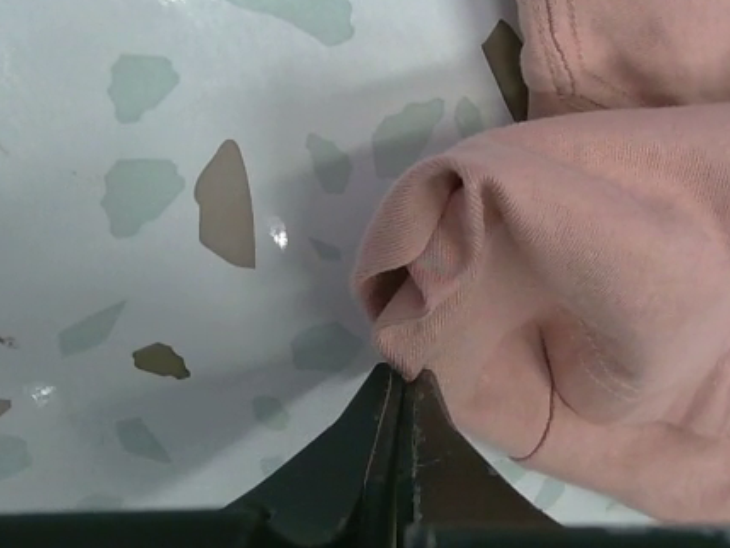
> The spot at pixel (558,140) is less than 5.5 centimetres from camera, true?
Nope.
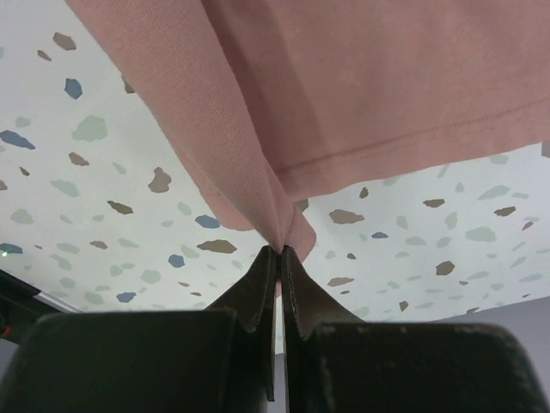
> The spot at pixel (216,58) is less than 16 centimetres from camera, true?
Yep.
